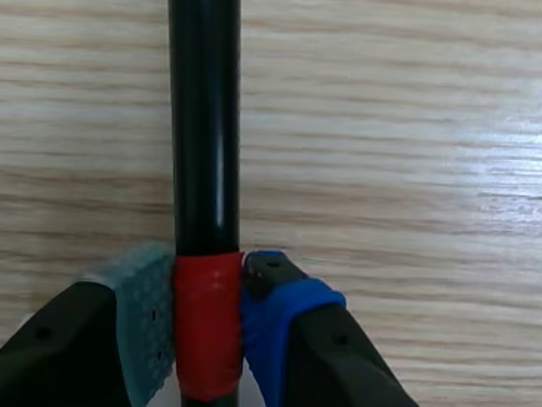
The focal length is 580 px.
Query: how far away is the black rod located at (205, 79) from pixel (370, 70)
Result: around 3.9 cm
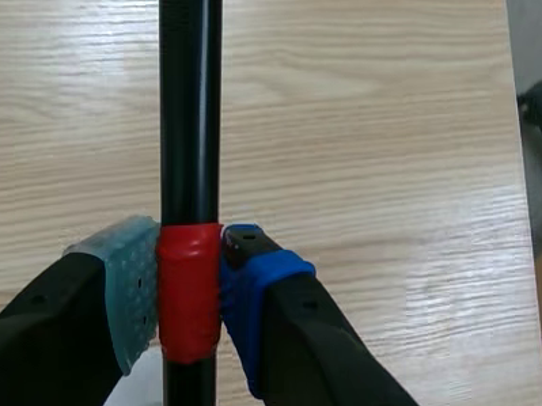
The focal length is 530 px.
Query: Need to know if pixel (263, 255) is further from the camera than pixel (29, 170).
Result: nope
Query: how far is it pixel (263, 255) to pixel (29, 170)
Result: around 18.5 cm
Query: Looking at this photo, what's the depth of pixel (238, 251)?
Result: around 10.1 cm
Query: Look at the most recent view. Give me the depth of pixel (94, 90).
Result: around 25.2 cm
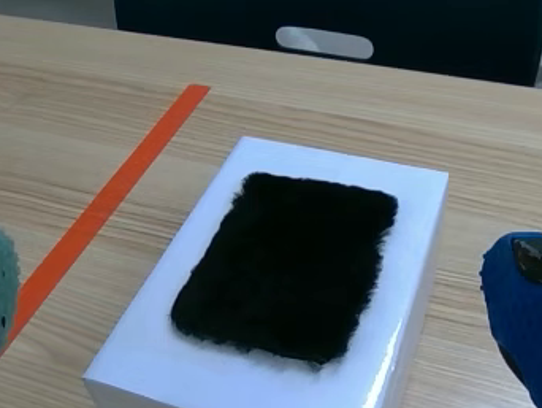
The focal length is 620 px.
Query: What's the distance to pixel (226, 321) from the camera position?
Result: around 24.1 cm
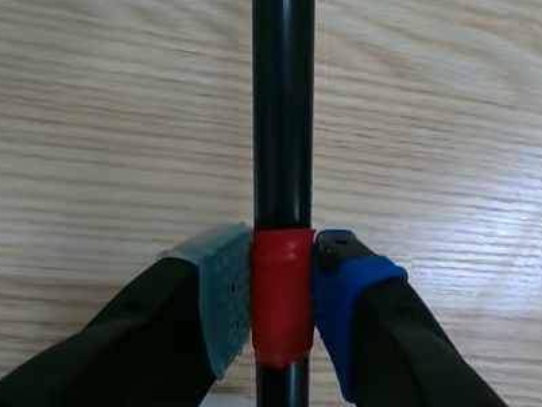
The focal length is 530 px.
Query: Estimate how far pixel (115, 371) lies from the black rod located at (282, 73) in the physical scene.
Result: around 5.8 cm
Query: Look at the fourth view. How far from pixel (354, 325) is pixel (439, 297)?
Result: around 10.3 cm
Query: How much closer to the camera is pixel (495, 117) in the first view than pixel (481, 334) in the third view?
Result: 19.5 cm
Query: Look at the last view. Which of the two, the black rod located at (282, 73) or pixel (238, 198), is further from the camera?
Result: pixel (238, 198)
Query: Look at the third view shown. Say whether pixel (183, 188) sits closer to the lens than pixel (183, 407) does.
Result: nope
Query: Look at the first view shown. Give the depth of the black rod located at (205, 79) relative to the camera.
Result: around 9.5 cm
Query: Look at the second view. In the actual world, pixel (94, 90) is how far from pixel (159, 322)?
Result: around 17.4 cm
